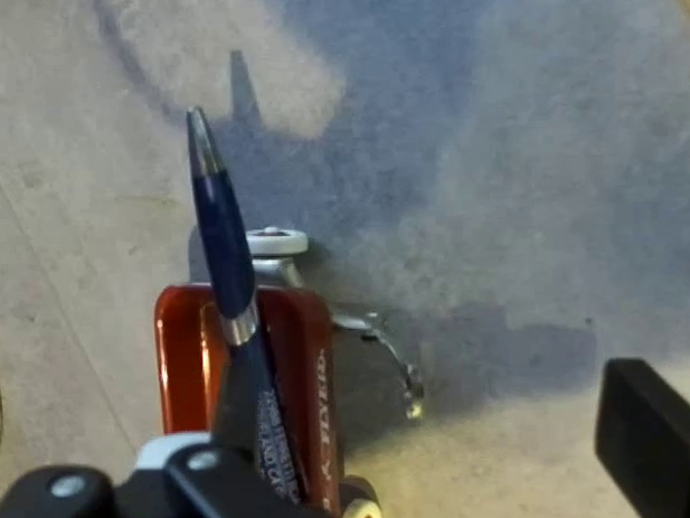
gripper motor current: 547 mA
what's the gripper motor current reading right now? the gripper motor current is 547 mA.
Can you measure point (x=22, y=204) to the spot at pixel (x=52, y=181)? About 1.9 centimetres
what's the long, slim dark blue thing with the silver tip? a pen
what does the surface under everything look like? it's a plain greyish-beige surface with shadows falling across it.
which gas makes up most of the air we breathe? nitrogen
Need the farther of point (x=22, y=204) and the red toy cart at pixel (x=302, y=370) from the camera. Point (x=22, y=204)
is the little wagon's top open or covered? open on top
